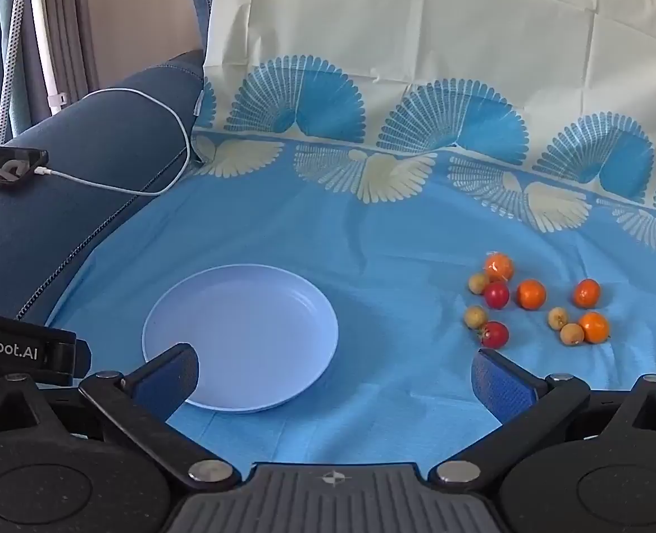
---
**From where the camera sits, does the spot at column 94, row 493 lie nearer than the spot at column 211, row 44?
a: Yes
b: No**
a

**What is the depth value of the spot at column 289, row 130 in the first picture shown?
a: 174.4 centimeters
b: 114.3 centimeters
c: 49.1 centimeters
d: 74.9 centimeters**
d

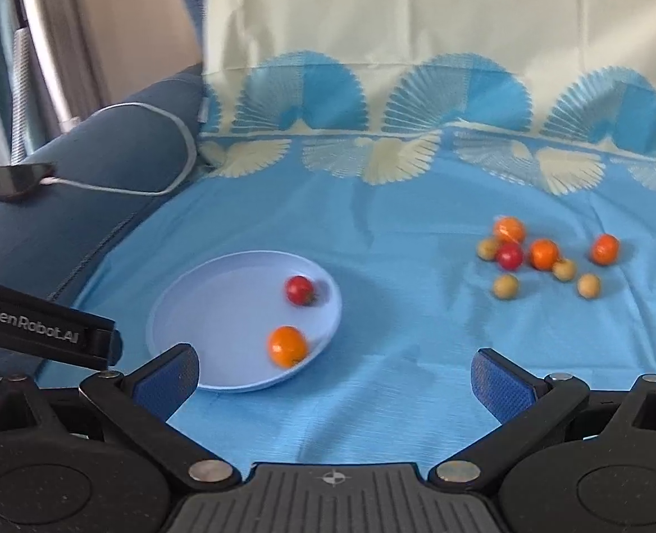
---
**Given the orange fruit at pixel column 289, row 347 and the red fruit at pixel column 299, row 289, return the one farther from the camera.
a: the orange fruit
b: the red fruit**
b

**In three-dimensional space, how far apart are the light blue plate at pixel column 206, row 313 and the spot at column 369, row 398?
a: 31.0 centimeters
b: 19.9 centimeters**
b

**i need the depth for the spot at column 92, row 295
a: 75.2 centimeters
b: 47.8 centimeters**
b

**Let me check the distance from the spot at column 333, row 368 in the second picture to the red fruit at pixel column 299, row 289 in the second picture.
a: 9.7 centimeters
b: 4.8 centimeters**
a

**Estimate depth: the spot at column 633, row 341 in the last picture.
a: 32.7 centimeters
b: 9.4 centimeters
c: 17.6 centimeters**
a

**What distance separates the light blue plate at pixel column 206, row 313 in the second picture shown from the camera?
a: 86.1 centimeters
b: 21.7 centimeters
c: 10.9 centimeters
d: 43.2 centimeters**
d

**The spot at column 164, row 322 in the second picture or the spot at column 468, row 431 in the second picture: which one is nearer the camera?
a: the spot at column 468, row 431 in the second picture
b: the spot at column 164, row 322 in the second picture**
a

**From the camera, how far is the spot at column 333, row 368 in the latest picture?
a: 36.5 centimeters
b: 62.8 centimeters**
a

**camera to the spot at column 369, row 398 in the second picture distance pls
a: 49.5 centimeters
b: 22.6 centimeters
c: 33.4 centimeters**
c

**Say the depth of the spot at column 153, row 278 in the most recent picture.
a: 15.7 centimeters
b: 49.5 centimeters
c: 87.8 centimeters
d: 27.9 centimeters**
b

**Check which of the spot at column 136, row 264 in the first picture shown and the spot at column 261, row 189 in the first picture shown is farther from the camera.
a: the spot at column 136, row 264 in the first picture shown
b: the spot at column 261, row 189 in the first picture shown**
b

